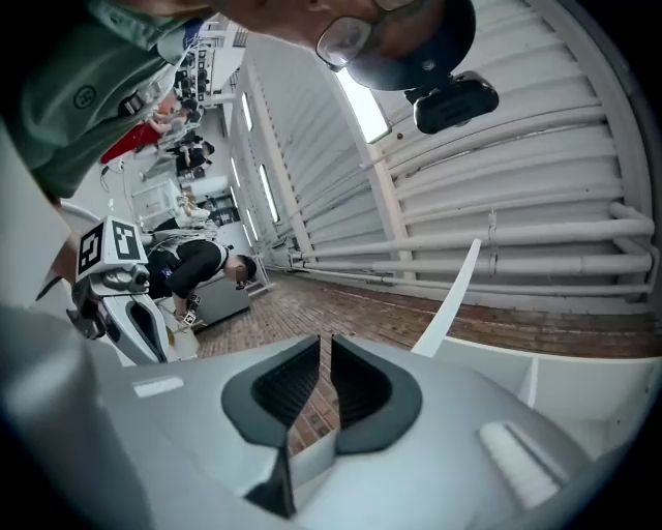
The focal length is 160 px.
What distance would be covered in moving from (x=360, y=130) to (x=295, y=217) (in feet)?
6.356

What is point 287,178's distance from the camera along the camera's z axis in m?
2.652

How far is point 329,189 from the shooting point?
1.899 metres

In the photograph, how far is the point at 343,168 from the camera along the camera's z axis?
1627 millimetres

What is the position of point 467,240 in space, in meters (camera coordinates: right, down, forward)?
(0.725, -0.113, 0.667)

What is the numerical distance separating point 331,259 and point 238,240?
4.746m

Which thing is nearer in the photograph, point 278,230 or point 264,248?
point 278,230

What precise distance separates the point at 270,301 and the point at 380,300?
150.2cm

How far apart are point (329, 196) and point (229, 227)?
190.33 inches

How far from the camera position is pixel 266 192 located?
2560 millimetres

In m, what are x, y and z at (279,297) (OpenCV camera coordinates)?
(-0.696, 0.499, 2.116)

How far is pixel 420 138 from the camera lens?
0.889 m

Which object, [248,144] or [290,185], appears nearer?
[290,185]

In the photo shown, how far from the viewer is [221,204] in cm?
482.7

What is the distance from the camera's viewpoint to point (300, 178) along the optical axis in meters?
2.375

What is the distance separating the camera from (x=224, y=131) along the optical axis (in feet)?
14.068

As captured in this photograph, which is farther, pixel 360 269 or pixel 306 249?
pixel 306 249

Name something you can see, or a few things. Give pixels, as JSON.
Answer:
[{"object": "round emblem", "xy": [83, 98]}]
